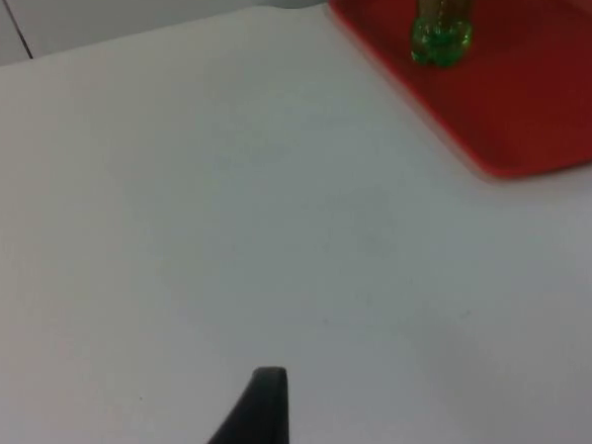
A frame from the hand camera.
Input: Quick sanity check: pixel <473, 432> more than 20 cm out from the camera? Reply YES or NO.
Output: YES
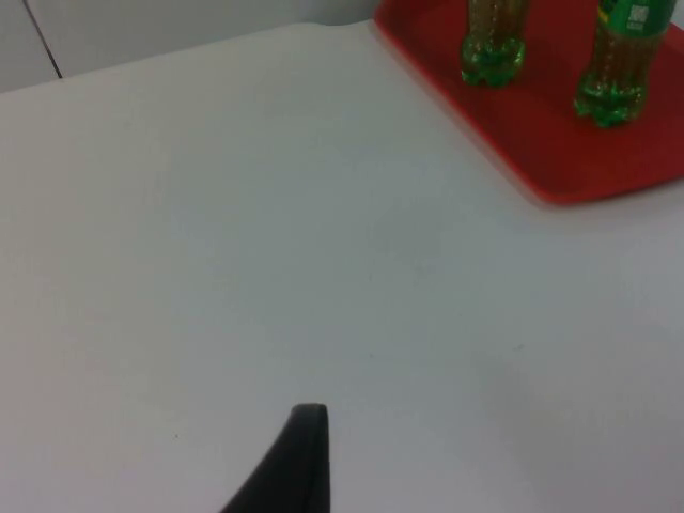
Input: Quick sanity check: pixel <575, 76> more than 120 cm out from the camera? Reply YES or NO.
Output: NO
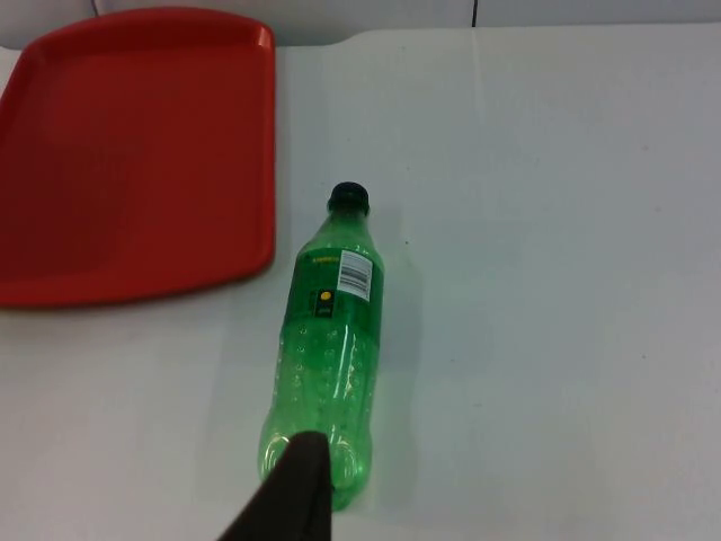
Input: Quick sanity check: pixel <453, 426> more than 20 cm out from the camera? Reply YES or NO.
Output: YES
